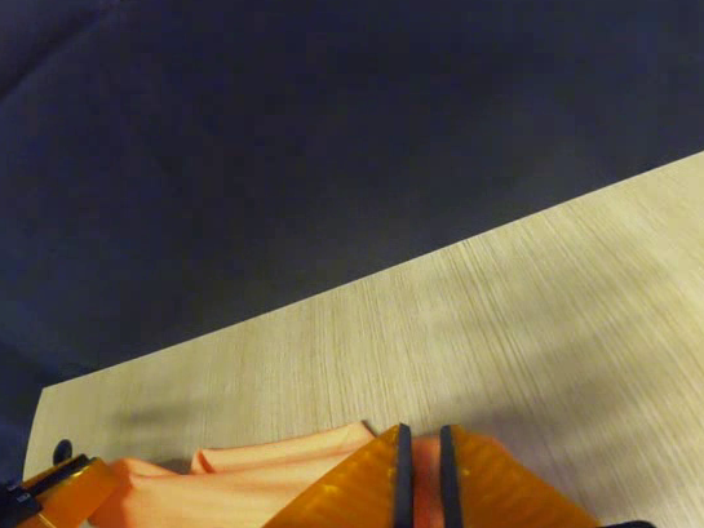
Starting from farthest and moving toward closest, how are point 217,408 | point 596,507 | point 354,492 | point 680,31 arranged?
point 217,408
point 680,31
point 596,507
point 354,492

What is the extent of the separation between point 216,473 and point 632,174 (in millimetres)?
426

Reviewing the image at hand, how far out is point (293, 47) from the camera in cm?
19.8

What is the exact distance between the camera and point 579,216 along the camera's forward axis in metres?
0.296

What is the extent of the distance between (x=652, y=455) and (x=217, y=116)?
1.073 feet

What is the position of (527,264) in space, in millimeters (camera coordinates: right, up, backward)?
(129, 0, -287)

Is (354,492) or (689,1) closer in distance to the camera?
(354,492)

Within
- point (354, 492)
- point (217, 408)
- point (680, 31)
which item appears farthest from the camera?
point (217, 408)

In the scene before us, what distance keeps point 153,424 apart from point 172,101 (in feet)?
1.019

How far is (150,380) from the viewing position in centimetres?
38.1

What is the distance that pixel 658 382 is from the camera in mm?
178

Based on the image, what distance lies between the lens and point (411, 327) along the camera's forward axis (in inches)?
11.57

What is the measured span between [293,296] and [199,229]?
11.2 centimetres

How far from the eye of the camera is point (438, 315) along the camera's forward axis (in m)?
0.291

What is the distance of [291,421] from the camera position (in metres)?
0.278

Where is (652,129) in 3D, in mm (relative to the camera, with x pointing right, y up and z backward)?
(234, 123, -249)

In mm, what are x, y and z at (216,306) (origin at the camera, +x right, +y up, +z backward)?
(-126, -44, -367)

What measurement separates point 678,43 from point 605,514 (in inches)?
13.50

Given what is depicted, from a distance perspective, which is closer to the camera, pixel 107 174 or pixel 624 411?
pixel 624 411

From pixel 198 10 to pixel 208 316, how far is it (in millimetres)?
295

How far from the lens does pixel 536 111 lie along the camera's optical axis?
0.238 meters

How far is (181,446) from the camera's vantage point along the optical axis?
300 millimetres

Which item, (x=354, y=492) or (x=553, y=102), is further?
(x=553, y=102)
